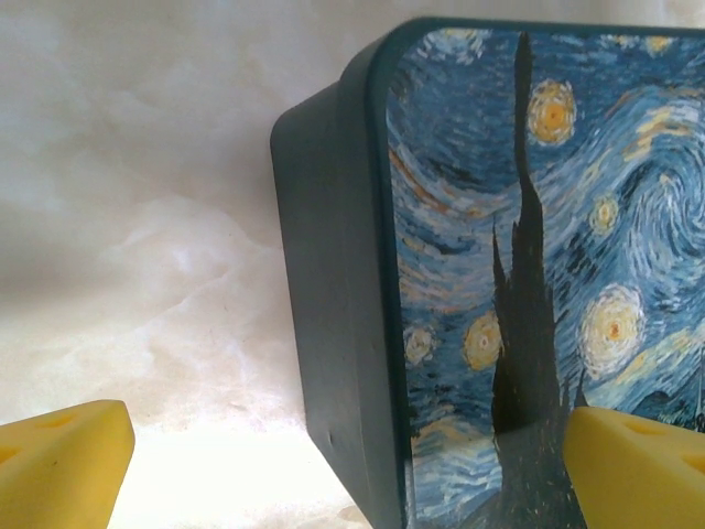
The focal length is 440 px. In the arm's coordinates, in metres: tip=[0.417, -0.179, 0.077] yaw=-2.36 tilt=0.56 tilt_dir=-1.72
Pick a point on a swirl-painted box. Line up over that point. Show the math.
Swirl-painted box: at (490, 190)
Where the gripper would land: (348, 426)
Error right in the image ≈ 0.022 m
Error up in the image ≈ 0.050 m
Image right, in the arm's axes = (cos(yaw), sin(yaw)) = (cos(-2.36), sin(-2.36)) = (-0.710, -0.704)
Image up, in the arm's axes = (-sin(yaw), cos(yaw)) = (0.704, -0.710)
Move = error right × image right + error up × image up = 0.022 × (-0.710, -0.704) + 0.050 × (0.704, -0.710) = (0.020, -0.051) m
Target = tip + move = (0.417, -0.179) + (0.020, -0.051) = (0.437, -0.230) m
Distance to move = √(0.020² + (-0.051)²) = 0.055 m
Lined up already (within 0.02 m)? 0.055 ≥ 0.02, so no
